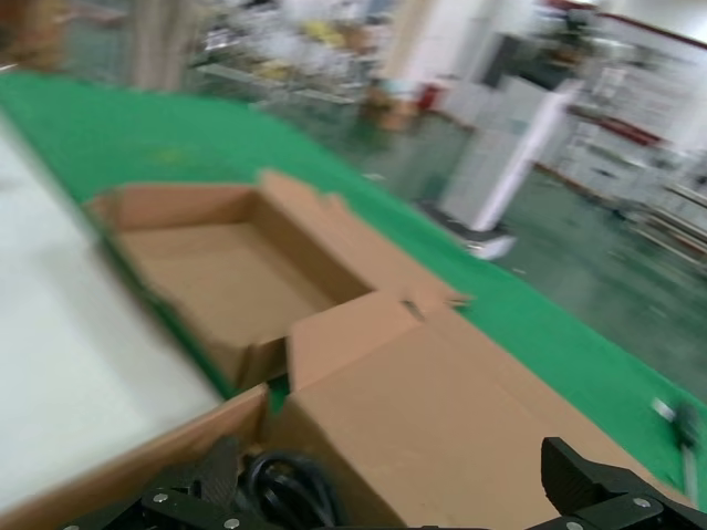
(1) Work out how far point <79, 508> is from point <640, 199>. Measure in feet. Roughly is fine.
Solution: I'd say 21ft.
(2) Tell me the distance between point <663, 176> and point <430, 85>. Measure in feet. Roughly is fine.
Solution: Looks like 11ft.
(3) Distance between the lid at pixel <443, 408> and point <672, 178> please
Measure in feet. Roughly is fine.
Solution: 20ft
